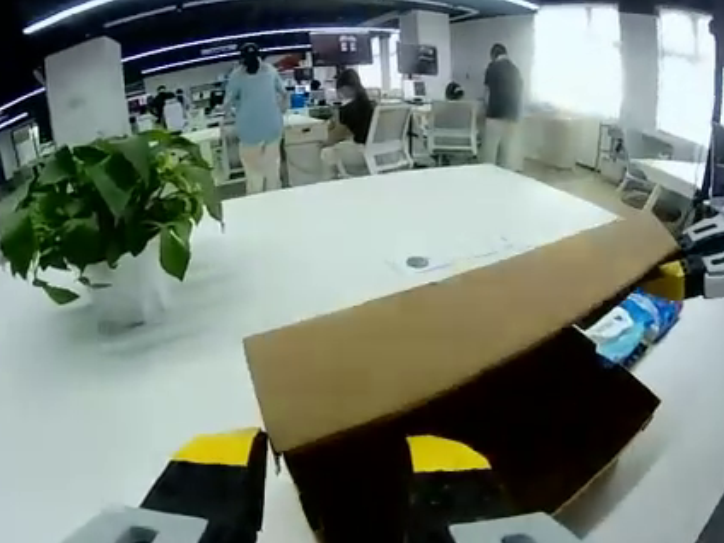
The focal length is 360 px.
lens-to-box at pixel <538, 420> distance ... 12 inches
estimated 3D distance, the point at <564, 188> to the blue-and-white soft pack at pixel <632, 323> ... 141 inches
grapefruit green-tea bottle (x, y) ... grapefruit green-tea bottle not visible
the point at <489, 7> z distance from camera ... 170 inches
